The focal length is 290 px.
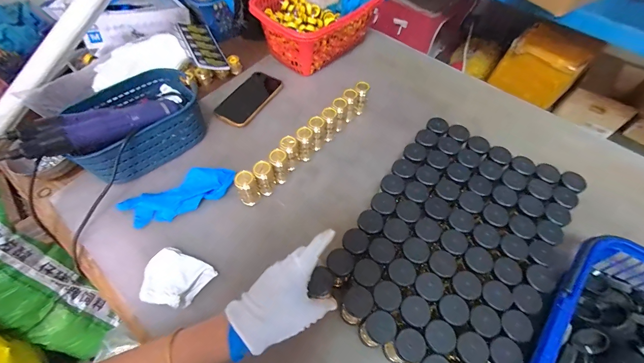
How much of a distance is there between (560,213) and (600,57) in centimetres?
119.7

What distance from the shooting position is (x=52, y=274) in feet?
2.239

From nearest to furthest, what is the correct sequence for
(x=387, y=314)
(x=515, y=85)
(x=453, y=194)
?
(x=387, y=314) → (x=453, y=194) → (x=515, y=85)

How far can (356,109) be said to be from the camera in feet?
1.896

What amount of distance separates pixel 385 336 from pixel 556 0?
1.059 meters

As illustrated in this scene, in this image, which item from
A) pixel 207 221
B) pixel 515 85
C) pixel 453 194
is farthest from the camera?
pixel 515 85

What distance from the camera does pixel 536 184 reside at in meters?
0.434

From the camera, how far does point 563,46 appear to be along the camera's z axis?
1.043 metres

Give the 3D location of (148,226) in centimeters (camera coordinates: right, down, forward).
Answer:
(-27.5, 7.1, 46.6)

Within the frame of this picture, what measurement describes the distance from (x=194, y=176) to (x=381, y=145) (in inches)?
13.46

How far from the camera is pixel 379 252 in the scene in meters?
0.380

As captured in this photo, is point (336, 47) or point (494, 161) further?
point (336, 47)

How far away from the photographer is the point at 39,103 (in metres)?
0.497

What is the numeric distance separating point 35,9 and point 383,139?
765 mm

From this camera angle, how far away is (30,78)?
48.1 centimetres

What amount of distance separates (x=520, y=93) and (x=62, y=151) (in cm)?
143.0

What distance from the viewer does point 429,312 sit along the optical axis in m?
0.341

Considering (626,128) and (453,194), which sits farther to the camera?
(626,128)

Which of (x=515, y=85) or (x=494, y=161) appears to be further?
(x=515, y=85)

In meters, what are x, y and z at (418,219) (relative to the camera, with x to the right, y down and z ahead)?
(0.133, 0.052, 0.405)

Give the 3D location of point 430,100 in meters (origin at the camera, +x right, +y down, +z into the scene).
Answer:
(0.244, -0.181, 0.658)

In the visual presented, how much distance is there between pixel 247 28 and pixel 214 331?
2.071ft

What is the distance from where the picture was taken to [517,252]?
38.2 cm
